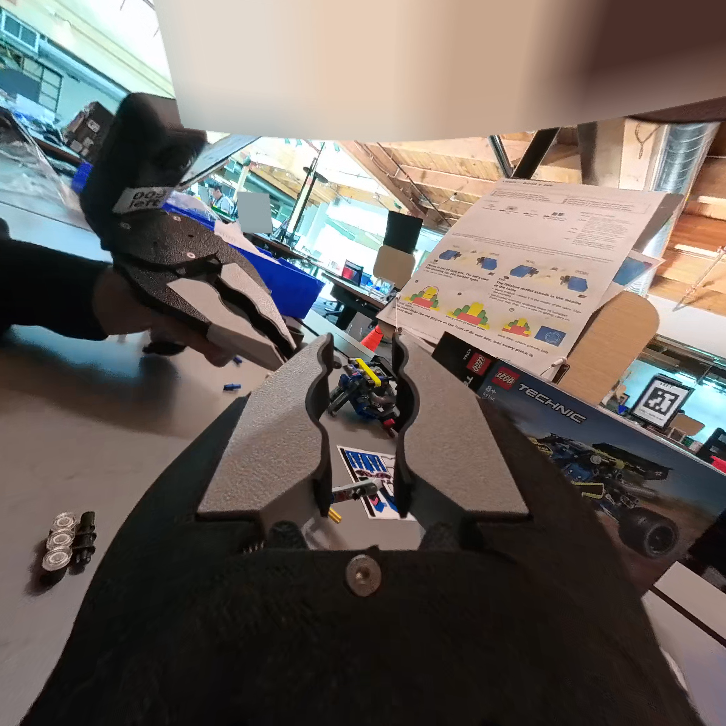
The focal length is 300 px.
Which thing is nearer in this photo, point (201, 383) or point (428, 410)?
point (428, 410)

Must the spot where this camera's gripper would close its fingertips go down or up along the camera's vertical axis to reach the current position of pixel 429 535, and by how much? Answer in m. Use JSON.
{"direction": "down", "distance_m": 0.048}

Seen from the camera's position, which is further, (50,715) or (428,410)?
(428,410)

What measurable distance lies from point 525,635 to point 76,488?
7.79 inches

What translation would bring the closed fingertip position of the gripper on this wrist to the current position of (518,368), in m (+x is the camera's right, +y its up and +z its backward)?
(0.154, -0.020, -0.150)

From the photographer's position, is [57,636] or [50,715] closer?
[50,715]

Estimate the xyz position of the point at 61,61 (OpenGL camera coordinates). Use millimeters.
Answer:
(-4085, 4085, -4121)

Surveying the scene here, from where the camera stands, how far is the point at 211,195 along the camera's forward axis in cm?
451.6

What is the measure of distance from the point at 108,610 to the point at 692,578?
0.634m

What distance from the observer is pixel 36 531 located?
0.127m

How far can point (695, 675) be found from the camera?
0.231m

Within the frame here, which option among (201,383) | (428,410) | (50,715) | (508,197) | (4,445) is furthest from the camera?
(508,197)

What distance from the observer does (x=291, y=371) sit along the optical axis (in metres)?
0.104

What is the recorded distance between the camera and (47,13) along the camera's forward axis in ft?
12.755

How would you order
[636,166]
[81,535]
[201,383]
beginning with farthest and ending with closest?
[636,166]
[201,383]
[81,535]

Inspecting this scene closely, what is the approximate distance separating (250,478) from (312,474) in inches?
0.55

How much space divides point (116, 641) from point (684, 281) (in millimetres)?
7255

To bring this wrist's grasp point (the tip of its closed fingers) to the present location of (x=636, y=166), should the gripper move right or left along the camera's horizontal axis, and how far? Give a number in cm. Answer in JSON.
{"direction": "right", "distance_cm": 257.0}

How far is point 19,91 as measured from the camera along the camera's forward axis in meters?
3.945

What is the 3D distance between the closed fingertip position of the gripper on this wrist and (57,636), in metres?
0.158

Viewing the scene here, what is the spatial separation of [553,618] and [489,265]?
1.772 feet

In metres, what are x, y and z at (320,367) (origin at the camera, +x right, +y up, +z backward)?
(-0.015, -0.002, -0.106)

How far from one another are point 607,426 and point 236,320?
31.6cm

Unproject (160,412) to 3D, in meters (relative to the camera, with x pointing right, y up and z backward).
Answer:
(-0.150, -0.037, -0.226)

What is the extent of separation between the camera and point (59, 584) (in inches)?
4.56

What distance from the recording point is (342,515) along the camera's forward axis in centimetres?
21.6

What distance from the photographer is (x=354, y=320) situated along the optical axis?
2988 mm
